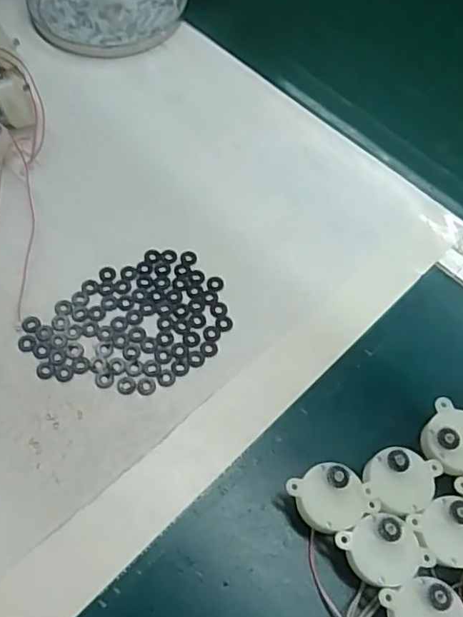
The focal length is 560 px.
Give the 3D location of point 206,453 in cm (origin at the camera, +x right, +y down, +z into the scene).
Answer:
(-1.4, 8.0, 30.4)

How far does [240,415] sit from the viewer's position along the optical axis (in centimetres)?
31.6

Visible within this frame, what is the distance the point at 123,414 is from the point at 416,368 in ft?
0.572

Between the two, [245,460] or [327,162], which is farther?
[327,162]

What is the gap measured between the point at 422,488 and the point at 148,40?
0.384 metres

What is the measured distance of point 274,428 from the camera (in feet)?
1.032

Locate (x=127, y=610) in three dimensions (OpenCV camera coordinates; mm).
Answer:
(-51, 147, 265)

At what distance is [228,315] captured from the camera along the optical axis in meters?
0.344

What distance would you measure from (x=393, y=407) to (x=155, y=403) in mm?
135

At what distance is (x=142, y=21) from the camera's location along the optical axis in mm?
465

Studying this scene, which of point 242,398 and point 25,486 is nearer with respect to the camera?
point 25,486

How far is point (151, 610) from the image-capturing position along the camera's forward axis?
26.6 cm

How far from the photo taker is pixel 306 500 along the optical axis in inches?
10.79

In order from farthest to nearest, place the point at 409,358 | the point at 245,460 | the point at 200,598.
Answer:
the point at 409,358 > the point at 245,460 > the point at 200,598

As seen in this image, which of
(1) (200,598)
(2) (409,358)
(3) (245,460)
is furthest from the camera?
(2) (409,358)

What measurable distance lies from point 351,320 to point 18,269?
210 millimetres

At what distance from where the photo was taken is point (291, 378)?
1.078ft

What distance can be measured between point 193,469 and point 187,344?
0.074 m

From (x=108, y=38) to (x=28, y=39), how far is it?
6.2 centimetres

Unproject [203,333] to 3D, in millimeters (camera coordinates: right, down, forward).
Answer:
(-18, 16, 337)

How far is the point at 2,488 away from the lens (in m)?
0.283

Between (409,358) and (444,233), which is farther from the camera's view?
(444,233)

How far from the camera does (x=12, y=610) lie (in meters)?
0.259
